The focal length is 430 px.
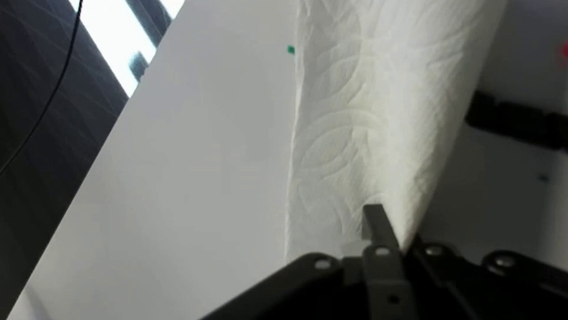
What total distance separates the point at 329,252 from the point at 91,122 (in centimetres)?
251.5

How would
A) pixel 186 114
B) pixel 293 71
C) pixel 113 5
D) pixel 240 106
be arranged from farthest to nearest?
pixel 113 5
pixel 186 114
pixel 240 106
pixel 293 71

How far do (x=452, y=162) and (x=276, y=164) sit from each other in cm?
8.2

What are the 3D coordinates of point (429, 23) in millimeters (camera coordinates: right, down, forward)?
(45, -42, 134)

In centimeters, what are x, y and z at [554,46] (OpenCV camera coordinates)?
(7.8, -3.2, 12.1)

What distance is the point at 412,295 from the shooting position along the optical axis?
0.097 meters

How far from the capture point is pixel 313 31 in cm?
16.1

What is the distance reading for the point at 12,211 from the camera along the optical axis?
3.041m

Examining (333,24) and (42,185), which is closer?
(333,24)

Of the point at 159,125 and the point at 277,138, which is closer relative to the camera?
the point at 277,138

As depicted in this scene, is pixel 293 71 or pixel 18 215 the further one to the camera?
pixel 18 215

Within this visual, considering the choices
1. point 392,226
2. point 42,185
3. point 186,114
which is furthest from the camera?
point 42,185

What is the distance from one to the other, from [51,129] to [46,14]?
25.57 inches

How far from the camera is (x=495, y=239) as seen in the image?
0.147m

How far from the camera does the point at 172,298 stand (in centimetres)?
30.3

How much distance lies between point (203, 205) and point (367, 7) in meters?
0.146

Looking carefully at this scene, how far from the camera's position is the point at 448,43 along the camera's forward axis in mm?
130

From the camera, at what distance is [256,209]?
0.221 meters

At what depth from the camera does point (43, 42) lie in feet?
8.837

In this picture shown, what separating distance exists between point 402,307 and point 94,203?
0.300 m

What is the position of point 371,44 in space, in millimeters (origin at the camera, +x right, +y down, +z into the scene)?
(31, -41, 154)

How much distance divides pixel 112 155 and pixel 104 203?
4.8 cm

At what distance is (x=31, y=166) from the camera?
9.333ft
